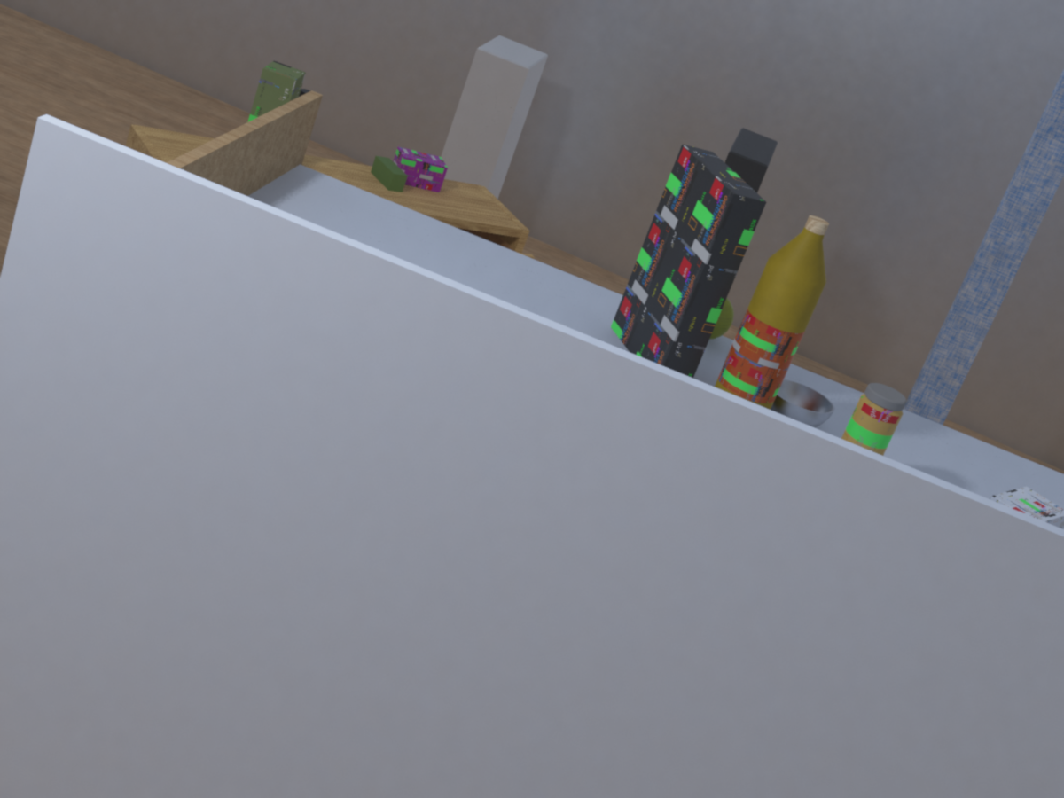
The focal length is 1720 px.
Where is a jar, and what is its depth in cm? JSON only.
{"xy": [875, 418], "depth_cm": 239.0}
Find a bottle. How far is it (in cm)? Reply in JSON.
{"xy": [777, 317], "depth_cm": 241.2}
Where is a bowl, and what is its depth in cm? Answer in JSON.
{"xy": [802, 403], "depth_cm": 258.6}
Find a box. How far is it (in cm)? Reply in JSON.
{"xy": [687, 262], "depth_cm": 246.9}
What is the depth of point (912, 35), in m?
5.306
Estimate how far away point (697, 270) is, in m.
2.438
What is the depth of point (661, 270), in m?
2.539
